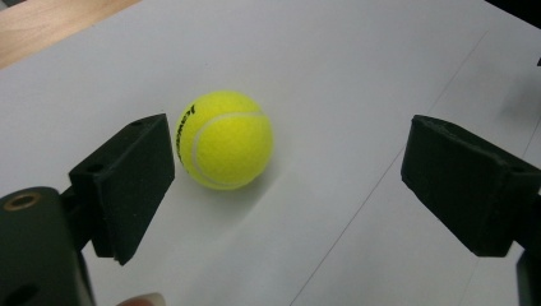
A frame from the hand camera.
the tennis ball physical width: 6.1 centimeters
